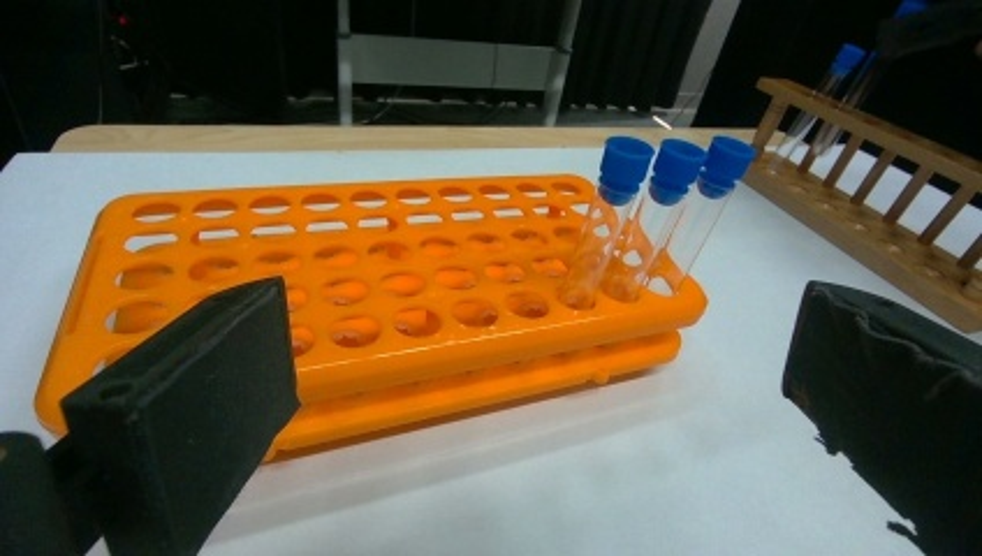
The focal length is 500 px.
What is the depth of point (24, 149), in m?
1.072
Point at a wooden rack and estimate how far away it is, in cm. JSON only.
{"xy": [939, 276], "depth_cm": 34.8}
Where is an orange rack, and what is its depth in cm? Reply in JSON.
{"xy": [420, 262], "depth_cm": 21.1}
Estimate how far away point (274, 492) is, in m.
0.173
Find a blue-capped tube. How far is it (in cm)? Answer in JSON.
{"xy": [628, 154], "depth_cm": 16.2}
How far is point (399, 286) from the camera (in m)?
0.204
